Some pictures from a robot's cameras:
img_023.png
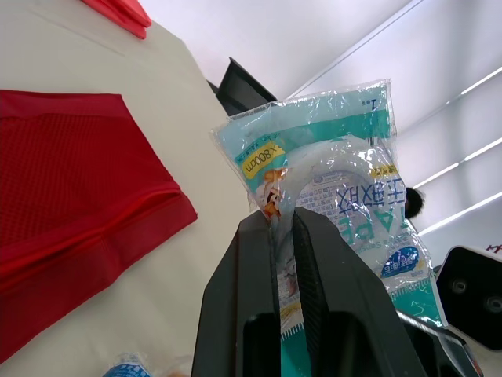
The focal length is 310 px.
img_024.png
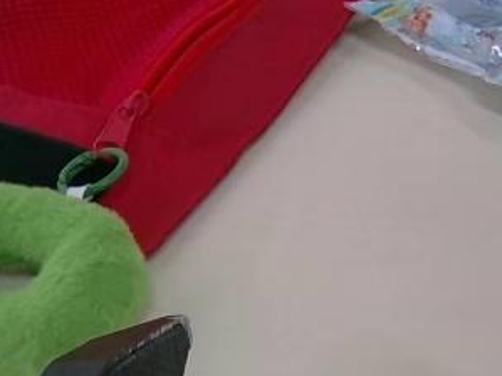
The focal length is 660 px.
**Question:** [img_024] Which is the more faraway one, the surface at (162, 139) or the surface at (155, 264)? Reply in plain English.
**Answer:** Of the surface at (162, 139) and the surface at (155, 264), the one farther from the camera is the surface at (162, 139).

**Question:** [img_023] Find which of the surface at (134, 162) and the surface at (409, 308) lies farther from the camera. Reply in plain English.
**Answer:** Ranking the surface at (134, 162) and the surface at (409, 308) by depth, the farther comes out as the surface at (134, 162).

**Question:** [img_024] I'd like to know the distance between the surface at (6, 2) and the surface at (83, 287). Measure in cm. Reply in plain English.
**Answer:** In the real scene, the surface at (6, 2) and the surface at (83, 287) are separated by 17.6 centimetres, point to point.

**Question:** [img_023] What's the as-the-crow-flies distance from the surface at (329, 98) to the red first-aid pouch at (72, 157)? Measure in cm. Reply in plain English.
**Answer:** As the crow flies, the surface at (329, 98) to the red first-aid pouch at (72, 157) is 24.1 centimetres.

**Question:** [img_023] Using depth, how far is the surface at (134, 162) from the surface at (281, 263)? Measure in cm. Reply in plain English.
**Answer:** Between the surface at (134, 162) and the surface at (281, 263), the distance is 28.1 centimetres.

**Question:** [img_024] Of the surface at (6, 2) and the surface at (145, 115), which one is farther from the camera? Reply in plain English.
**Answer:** Between the surface at (145, 115) and the surface at (6, 2), the greater distance from the camera belongs to the surface at (6, 2).

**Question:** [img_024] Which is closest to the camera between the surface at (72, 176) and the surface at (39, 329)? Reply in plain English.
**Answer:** Comparing the surface at (72, 176) with the surface at (39, 329), the nearer to the camera is the surface at (39, 329).

